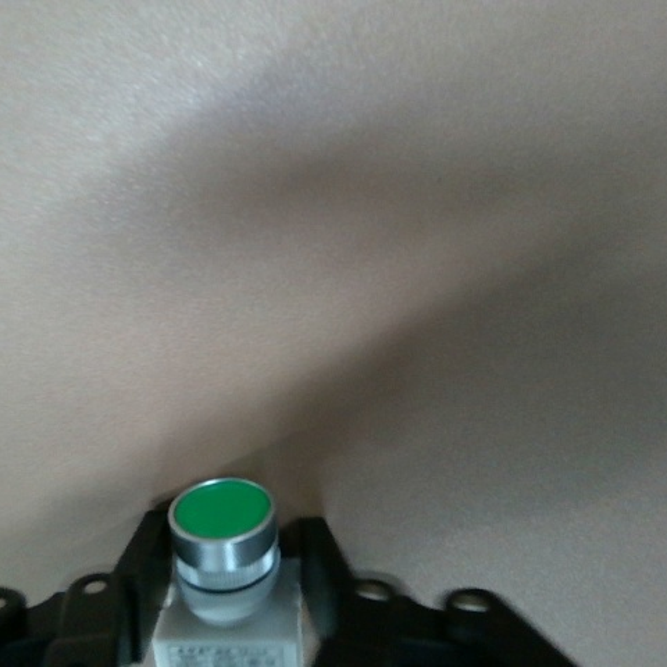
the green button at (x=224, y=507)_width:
1.0 inches
